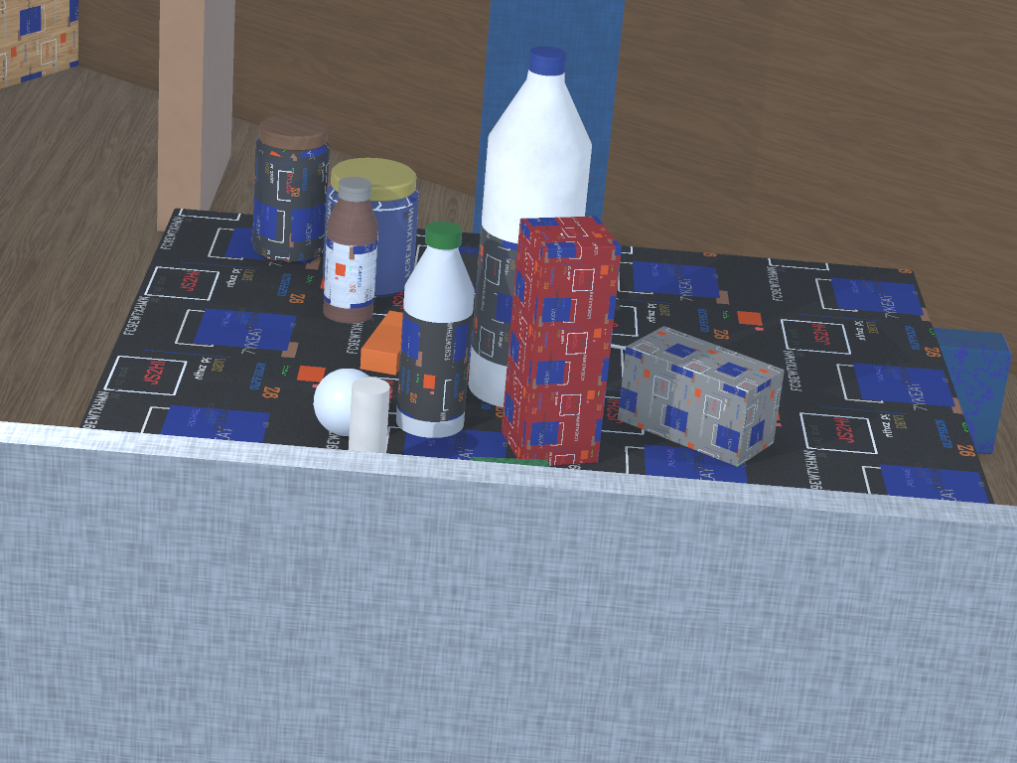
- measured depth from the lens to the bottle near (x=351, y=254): 2.05 metres
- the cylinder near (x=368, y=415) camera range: 1.77 metres
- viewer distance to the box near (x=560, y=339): 1.81 metres
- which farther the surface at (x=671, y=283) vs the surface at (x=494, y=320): the surface at (x=671, y=283)
